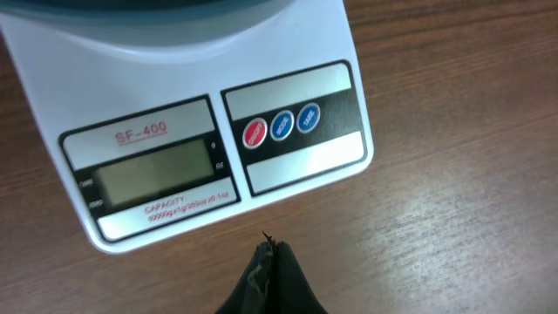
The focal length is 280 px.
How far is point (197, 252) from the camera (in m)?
0.158
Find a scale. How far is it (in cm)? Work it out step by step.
Location: (202, 121)
Edges: (44, 140), (351, 37)
Size in pixels = sqrt((351 - 44)**2 + (140 - 37)**2) = 324 px
Physical size ~ 15.3 cm
Distance = focal length * physical size / size in pixels = 280 * 15.3 / 324 = 13.2 cm
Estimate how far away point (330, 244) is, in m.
0.173
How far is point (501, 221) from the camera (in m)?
0.197
